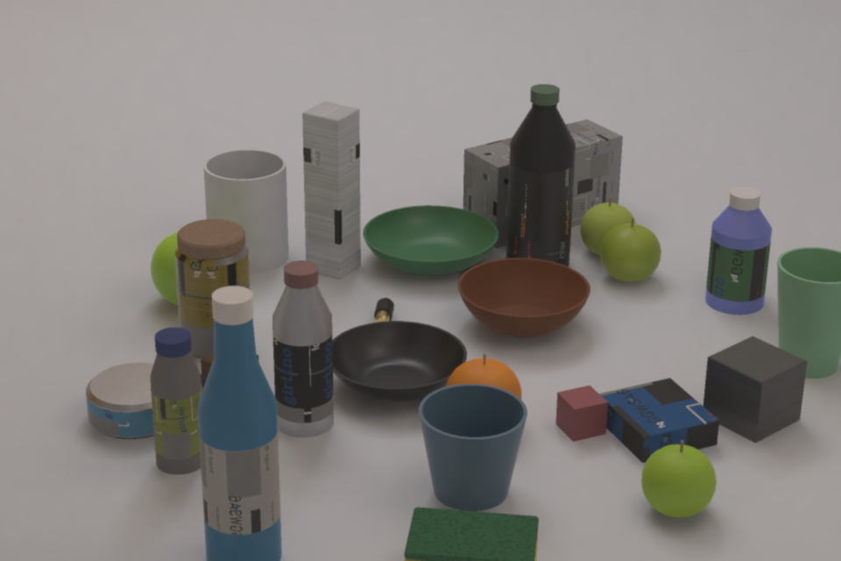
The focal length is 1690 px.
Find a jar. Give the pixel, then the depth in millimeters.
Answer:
(205, 272), 1583 millimeters

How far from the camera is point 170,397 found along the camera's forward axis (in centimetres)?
141.5

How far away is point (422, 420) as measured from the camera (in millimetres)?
1382

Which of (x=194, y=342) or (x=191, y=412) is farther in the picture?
(x=194, y=342)

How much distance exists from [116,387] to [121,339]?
0.530 feet

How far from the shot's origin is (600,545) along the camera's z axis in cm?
136.1

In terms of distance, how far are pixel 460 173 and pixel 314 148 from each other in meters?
0.352

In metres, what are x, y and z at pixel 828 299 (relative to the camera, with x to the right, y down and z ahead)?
(0.376, 0.017, 1.560)

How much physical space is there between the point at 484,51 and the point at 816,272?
37.44 inches

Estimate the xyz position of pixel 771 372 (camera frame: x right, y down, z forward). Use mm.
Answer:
(309, 81, 1490)

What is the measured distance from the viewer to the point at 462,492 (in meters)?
1.391

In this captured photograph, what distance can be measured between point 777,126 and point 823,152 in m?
0.097

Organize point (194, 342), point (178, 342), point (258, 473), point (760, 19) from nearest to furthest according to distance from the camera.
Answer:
point (258, 473), point (178, 342), point (194, 342), point (760, 19)

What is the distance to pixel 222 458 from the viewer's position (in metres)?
1.272

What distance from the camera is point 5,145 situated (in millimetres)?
2126

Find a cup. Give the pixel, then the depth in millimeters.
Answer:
(810, 308), 1568 millimeters

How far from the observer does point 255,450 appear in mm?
1272

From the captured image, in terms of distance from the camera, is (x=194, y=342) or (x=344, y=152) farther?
(x=344, y=152)

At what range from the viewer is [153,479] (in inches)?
56.80
